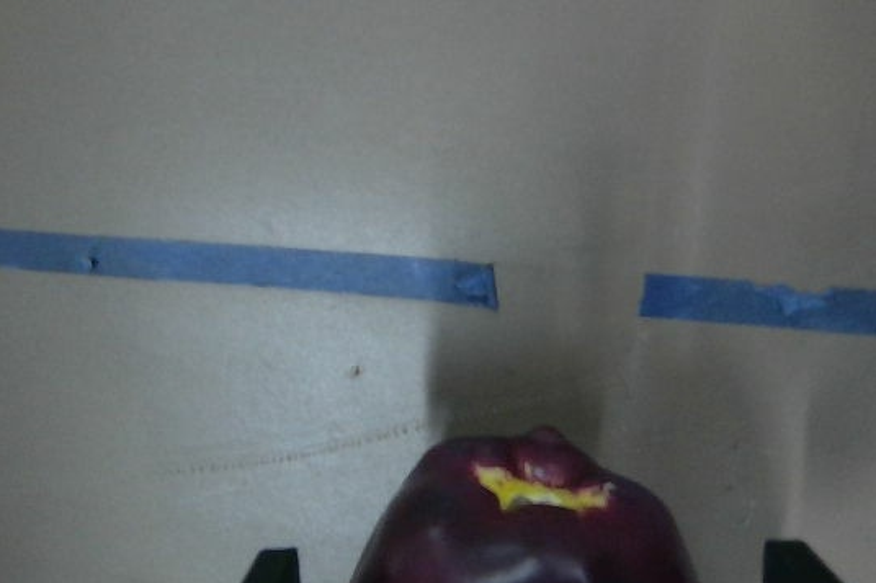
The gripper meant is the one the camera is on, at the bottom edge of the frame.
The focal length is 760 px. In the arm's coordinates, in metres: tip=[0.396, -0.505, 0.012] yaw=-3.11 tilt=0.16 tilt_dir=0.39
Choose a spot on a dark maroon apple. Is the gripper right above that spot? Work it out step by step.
Dark maroon apple: pixel (517, 560)
Spot straight below the gripper: (526, 560)
Offset right in the picture: about 0.000 m
Offset up in the picture: about 0.015 m
Picture right, in the arm's axes = (cos(yaw), sin(yaw)) = (cos(-3.11), sin(-3.11)) = (-1.000, -0.032)
Picture up, in the arm's axes = (-sin(yaw), cos(yaw)) = (0.032, -1.000)
Move = offset right * picture right + offset up * picture up = 0.000 * (-1.000, -0.032) + 0.015 * (0.032, -1.000) = (0.000, -0.015) m
Target = tip + move = (0.396, -0.505) + (0.000, -0.015) = (0.396, -0.520) m
Length of the move = sqrt(0.000^2 + (-0.015)^2) = 0.015 m
Lined up (within 0.02 m)? 0.015 < 0.02, so yes
